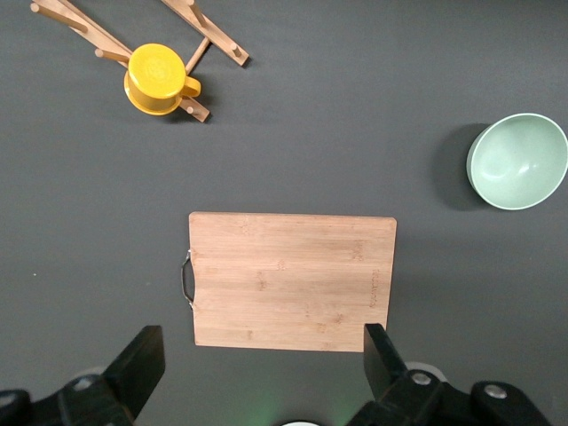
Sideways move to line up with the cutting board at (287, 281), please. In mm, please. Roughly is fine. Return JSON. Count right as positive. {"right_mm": 10}
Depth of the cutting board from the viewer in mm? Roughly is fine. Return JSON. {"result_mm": 568}
